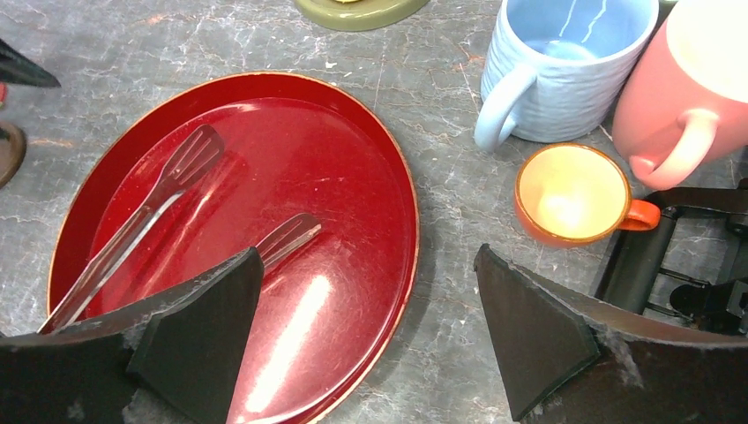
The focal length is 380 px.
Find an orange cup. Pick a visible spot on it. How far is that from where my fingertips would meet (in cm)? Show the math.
Where the fingertips would meet: at (368, 256), depth: about 15.0 cm
Orange cup: at (573, 194), depth: about 23.1 cm
Forward = object depth - fingertip depth = 23.1 - 15.0 = 8.1 cm
Right of the fingertips: about 12.5 cm
Down from the fingertips: about -2.8 cm
Total distance = sqrt(forward^2 + right^2 + down^2) = sqrt(8.1^2 + 12.5^2 + (-2.8)^2) = 15.2 cm
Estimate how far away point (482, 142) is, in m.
0.266
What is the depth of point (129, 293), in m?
0.313
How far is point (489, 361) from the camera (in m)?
0.254
